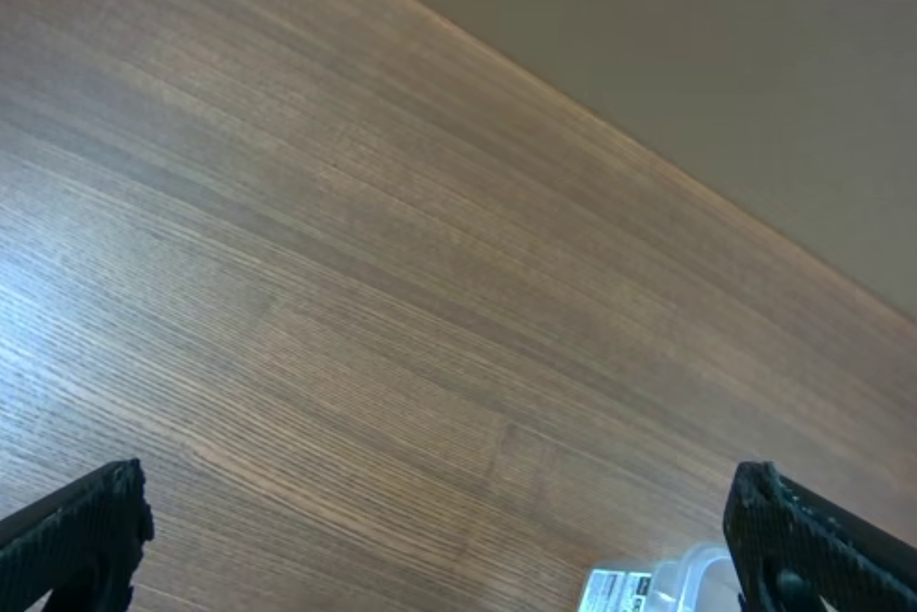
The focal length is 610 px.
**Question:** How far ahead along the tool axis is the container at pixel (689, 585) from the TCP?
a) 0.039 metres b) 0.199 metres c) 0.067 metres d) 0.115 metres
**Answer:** d

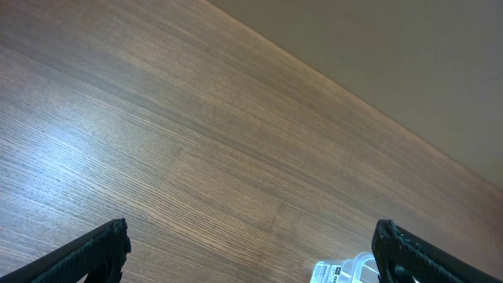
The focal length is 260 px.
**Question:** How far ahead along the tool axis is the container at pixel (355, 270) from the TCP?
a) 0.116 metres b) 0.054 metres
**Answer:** a

